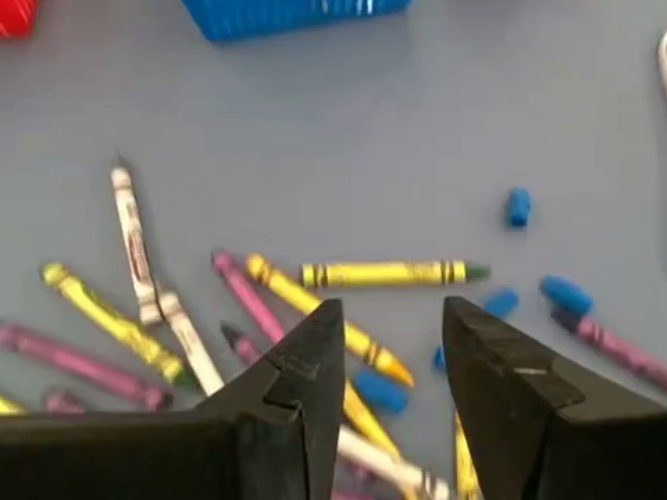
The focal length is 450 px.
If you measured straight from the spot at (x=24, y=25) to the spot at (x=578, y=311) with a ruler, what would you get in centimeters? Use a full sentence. The spot at (x=578, y=311) lies at a distance from the spot at (x=24, y=25) of about 32.6 centimetres.
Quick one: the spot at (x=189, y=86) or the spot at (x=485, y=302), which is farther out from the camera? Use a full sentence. Comparing how far the spot at (x=485, y=302) and the spot at (x=189, y=86) are from the camera, the farther is the spot at (x=189, y=86).
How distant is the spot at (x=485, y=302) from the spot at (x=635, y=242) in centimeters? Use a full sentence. distance from the spot at (x=635, y=242) to the spot at (x=485, y=302) is roughly 9.0 centimetres
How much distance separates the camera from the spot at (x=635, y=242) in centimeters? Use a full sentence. Measured from the camera, the spot at (x=635, y=242) is 22.9 centimetres away.
